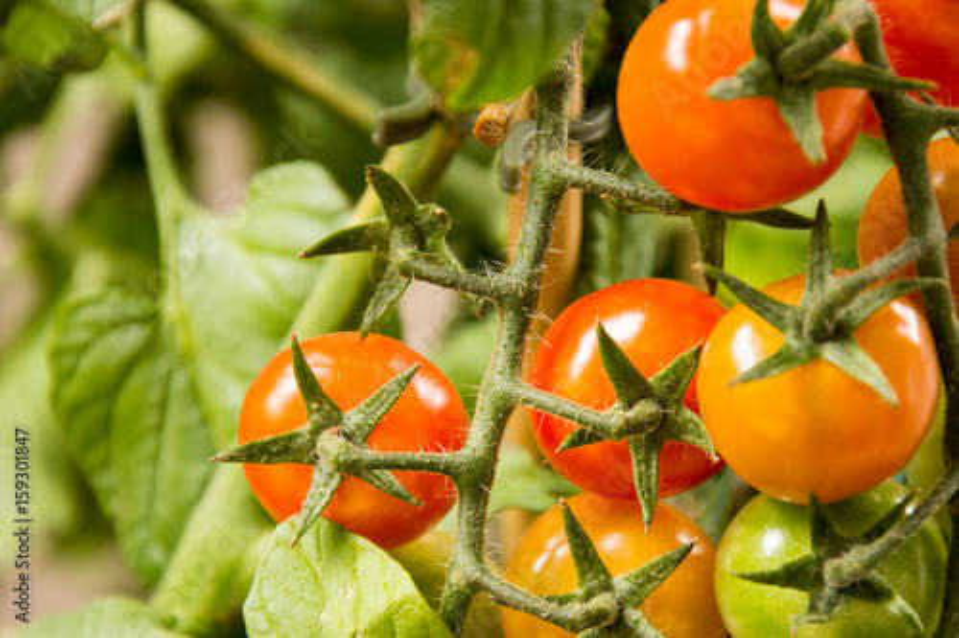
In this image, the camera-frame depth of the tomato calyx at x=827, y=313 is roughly 7.5 inches.
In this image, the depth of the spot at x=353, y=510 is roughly 9.0 inches.
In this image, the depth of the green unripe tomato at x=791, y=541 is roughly 8.5 inches.
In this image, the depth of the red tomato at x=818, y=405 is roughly 7.8 inches.
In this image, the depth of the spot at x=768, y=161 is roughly 7.8 inches.
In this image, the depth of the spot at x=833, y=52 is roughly 7.4 inches.
